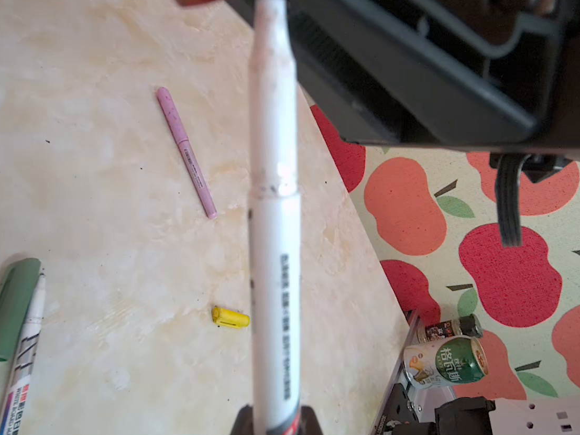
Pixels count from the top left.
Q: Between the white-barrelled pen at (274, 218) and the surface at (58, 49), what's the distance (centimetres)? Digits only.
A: 33.2
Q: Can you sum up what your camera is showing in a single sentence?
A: A white pen or marker stands out close to the camera, above a pale surface with a few other pens and a small yellow item on it, beside an apple-patterned surface.
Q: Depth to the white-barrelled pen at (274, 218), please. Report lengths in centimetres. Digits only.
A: 6.6
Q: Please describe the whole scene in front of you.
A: A pale, marbled surface has a pink pen, a small yellow piece, and a green item and a white pen at the left edge. A white pen or marker runs up the middle of the view, very close to the camera, with dark equipment at the top right. On the right is a surface printed with red and orange apples, where a can and a small jar-like container can be seen near some black and white hardware.
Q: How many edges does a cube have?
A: A cube has 12 edges.
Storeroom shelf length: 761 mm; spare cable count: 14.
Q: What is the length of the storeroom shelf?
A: 761 mm
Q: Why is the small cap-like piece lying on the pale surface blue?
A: It isn't blue; it's yellow.
